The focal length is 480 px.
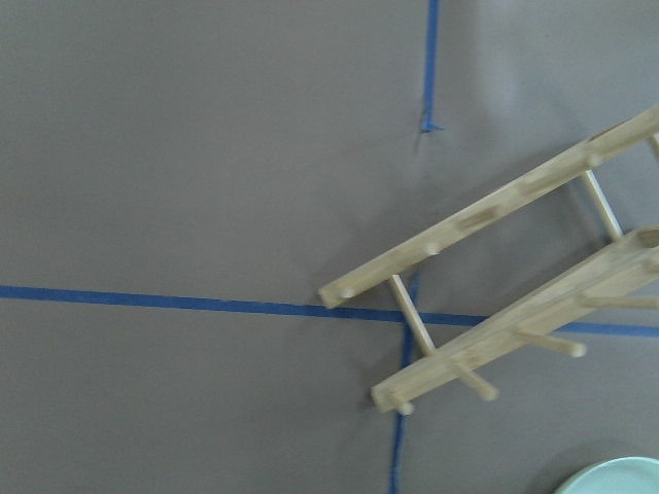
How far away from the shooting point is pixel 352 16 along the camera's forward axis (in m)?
0.435

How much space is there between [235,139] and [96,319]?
188mm

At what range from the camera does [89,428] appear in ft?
1.253

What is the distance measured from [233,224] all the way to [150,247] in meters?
0.070

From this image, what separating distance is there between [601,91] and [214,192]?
369 millimetres

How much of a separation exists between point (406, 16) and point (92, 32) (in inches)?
10.80

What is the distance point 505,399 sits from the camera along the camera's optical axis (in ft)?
1.411

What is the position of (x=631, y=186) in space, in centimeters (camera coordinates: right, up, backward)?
(27.4, 5.7, -43.4)

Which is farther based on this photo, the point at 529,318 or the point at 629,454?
the point at 629,454

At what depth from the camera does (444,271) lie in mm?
424

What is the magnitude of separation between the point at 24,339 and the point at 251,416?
0.191 m

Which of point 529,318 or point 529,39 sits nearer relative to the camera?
point 529,318

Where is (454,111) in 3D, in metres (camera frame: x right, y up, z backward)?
(0.114, 0.127, -0.439)

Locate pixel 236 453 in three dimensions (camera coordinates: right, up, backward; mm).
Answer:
(-78, -169, -397)

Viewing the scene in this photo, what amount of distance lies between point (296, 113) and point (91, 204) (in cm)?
18.7

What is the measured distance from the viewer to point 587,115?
0.444 m

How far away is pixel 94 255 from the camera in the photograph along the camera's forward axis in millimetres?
391

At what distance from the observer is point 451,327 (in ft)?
1.390

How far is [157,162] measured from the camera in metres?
0.403

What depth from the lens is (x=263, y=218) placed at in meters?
0.411
